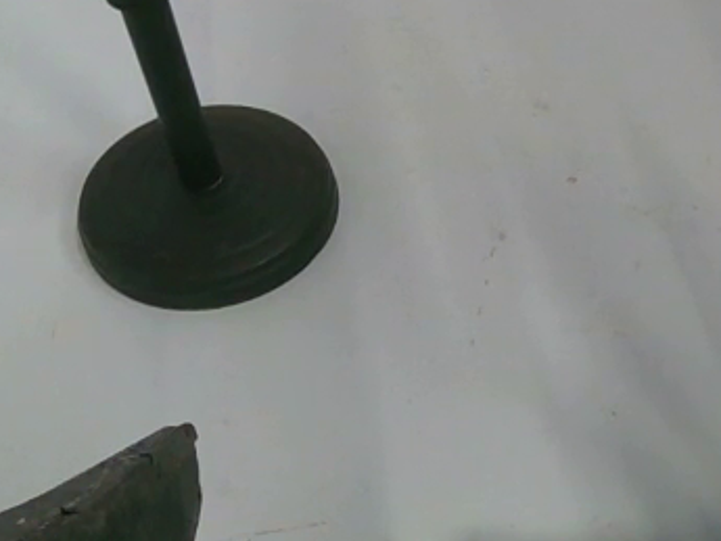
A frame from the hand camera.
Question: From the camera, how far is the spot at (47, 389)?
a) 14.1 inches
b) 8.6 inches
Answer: a) 14.1 inches

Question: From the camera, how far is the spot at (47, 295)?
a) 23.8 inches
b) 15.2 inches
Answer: b) 15.2 inches

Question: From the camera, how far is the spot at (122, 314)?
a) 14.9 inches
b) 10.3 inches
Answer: a) 14.9 inches

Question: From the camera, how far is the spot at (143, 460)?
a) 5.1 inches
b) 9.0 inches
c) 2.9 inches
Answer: a) 5.1 inches

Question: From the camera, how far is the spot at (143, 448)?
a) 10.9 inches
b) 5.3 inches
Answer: b) 5.3 inches

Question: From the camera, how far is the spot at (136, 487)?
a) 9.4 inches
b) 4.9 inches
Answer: b) 4.9 inches

